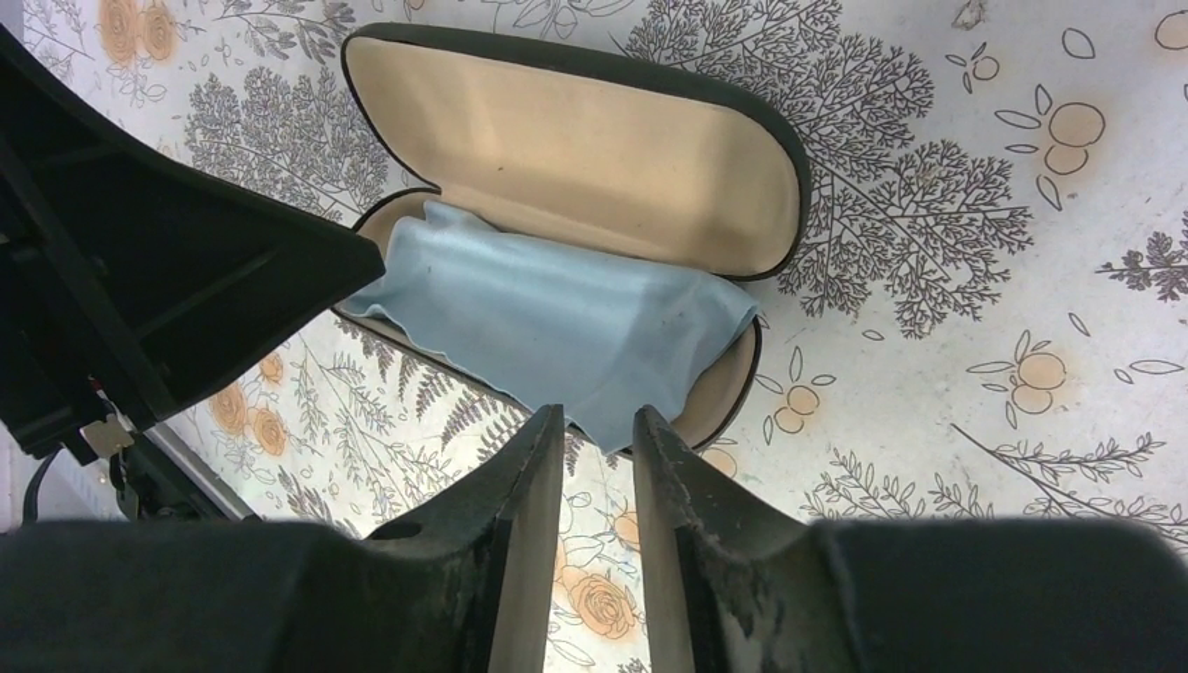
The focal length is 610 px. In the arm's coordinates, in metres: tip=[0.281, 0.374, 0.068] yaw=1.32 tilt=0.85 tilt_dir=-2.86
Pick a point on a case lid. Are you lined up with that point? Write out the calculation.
Case lid: pixel (617, 154)
Going straight down, the gripper lands at: (650, 391)
Gap right in the image ≈ -0.020 m
Gap up in the image ≈ 0.068 m
Image right, in the arm's axes = (cos(yaw), sin(yaw)) = (cos(1.32), sin(1.32)) = (0.248, 0.969)
Image up, in the arm's axes = (-sin(yaw), cos(yaw)) = (-0.969, 0.248)
Move = gap right × image right + gap up × image up = -0.020 × (0.248, 0.969) + 0.068 × (-0.969, 0.248) = (-0.071, -0.003) m
Goal = tip + move = (0.281, 0.374) + (-0.071, -0.003) = (0.210, 0.371) m
Length of the move = √((-0.071)² + (-0.003)²) = 0.071 m
Lined up (within 0.02 m)? 0.071 ≥ 0.02, so no
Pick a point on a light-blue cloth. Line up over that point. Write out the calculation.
Light-blue cloth: pixel (591, 330)
Going straight down, the gripper lands at: (650, 391)
Gap right in the image ≈ -0.025 m
Gap up in the image ≈ 0.014 m
Image right, in the arm's axes = (cos(yaw), sin(yaw)) = (cos(1.32), sin(1.32)) = (0.248, 0.969)
Image up, in the arm's axes = (-sin(yaw), cos(yaw)) = (-0.969, 0.248)
Move = gap right × image right + gap up × image up = -0.025 × (0.248, 0.969) + 0.014 × (-0.969, 0.248) = (-0.020, -0.021) m
Goal = tip + move = (0.281, 0.374) + (-0.020, -0.021) = (0.261, 0.353) m
Length of the move = √((-0.020)² + (-0.021)²) = 0.029 m
Lined up before moving (within 0.02 m)? 0.029 ≥ 0.02, so no
